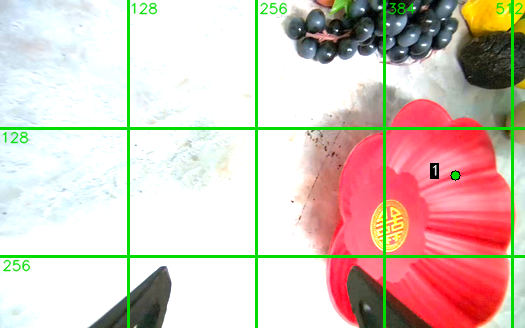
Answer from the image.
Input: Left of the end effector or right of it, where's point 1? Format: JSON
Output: {"answer": "right"}
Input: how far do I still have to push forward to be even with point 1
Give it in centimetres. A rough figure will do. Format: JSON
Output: {"answer_cm": 13}
